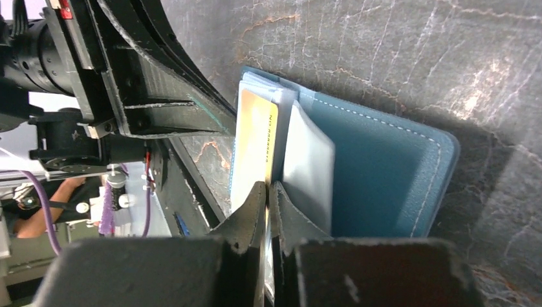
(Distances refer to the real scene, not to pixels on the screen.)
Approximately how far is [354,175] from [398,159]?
2.3 centimetres

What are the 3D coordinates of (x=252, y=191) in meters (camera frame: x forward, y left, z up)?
(0.124, 0.008, -0.017)

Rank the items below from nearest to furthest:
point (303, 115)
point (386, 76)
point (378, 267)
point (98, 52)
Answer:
point (378, 267) → point (386, 76) → point (303, 115) → point (98, 52)

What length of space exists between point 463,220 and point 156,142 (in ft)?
1.307

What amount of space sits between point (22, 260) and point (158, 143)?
161.38 inches

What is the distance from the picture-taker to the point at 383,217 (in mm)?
113

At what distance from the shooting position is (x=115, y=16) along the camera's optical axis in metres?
0.162

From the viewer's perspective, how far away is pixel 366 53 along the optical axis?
118 mm

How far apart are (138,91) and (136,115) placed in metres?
0.017

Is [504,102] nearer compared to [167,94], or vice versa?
[504,102]

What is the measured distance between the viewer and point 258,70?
0.600 ft

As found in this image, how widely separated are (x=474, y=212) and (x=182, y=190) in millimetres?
317

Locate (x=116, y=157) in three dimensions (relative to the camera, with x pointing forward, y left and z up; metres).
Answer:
(0.423, 0.236, -0.006)

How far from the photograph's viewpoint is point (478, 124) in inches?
3.40

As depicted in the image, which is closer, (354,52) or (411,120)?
(411,120)

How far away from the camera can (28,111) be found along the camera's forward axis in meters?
0.248

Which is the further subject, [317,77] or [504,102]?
[317,77]

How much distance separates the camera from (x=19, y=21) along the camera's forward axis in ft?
0.626

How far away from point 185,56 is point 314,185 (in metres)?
0.132

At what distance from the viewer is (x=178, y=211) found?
1.200 feet

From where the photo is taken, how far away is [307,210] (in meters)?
0.132

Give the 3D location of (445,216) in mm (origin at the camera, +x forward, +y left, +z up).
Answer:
(96, -61, -22)

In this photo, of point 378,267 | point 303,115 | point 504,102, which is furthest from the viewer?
point 303,115
